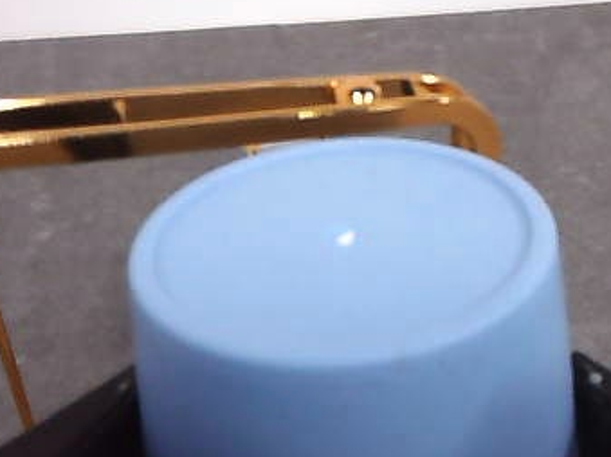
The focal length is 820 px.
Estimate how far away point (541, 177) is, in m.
0.465
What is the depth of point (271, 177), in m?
0.116
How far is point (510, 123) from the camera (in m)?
0.513
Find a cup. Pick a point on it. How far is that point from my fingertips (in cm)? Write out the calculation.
Where the fingertips would meet: pixel (360, 383), depth ≈ 13.3 cm
Cup: pixel (350, 317), depth ≈ 9.2 cm
Ahead = object depth - fingertip depth = 9.2 - 13.3 = -4.1 cm
Right of the fingertips ≈ -0.1 cm
Down from the fingertips ≈ -1.6 cm
Straight-line distance = √(ahead² + right² + down²) = √((-4.1)² + (-0.1)² + (-1.6)²) = 4.4 cm
